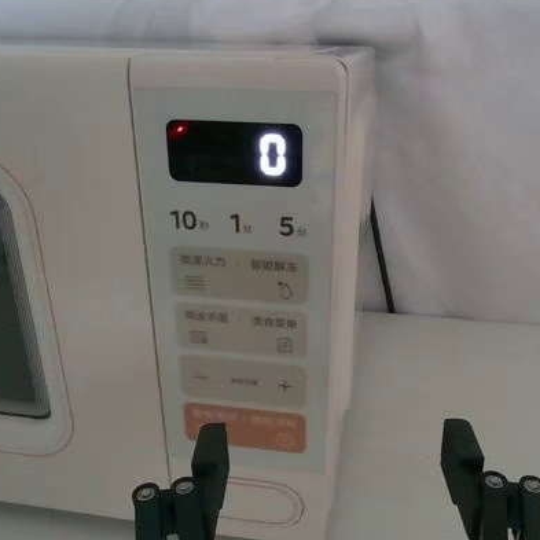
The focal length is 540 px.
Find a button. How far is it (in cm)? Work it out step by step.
Location: (252, 428)
Endpoints: (184, 420), (305, 435)
Span in pixels = sqrt((305 - 184)^2 + (435 - 420)^2) = 122 px
Physical span: about 5.8 cm
Distance from the camera = focal length * physical span / span in pixels = 540 * 5.8 / 122 = 25.7 cm
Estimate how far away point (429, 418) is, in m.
0.398
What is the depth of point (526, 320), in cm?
52.8
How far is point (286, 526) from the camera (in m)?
0.274
